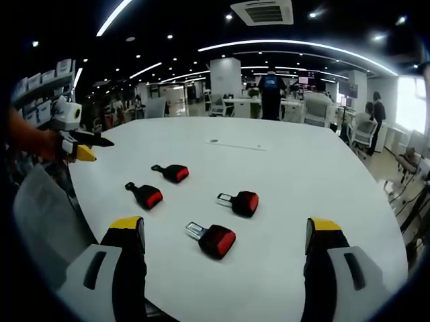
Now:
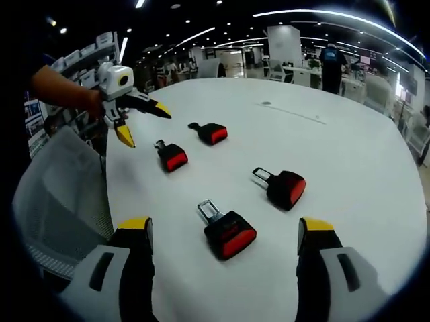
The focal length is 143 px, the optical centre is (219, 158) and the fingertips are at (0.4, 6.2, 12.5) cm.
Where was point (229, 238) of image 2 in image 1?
[219, 242]
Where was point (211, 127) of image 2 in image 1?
[174, 168]
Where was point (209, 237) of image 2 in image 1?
[203, 246]
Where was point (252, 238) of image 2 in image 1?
[233, 239]
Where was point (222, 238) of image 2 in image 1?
[214, 243]
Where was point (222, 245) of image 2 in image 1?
[216, 247]
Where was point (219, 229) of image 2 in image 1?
[210, 237]
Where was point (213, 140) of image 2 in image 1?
[179, 178]
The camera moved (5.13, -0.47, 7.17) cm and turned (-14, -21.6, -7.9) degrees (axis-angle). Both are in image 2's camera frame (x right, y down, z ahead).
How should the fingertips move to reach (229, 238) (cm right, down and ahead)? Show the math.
Match in image 1: (219, 242)
Lens distortion: too large to triangulate
Depth ≈ 13.8 cm
Right of the camera ≈ 1.1 cm
Down from the camera ≈ 8.7 cm
From the fingertips = (right, down, depth) - fingertips = (1.1, 8.7, 13.8) - (0.4, 6.2, 12.5) = (0.7, 2.5, 1.3) cm
Is that point where the fingertips would close? no
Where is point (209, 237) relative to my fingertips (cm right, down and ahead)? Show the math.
Match in image 1: (203, 246)
Lens distortion: too large to triangulate
Depth ≈ 14.9 cm
Right of the camera ≈ -1.1 cm
Down from the camera ≈ 9.3 cm
From the fingertips = (right, down, depth) - fingertips = (-1.1, 9.3, 14.9) - (0.4, 6.2, 12.5) = (-1.5, 3.1, 2.4) cm
Is that point where the fingertips would close? no
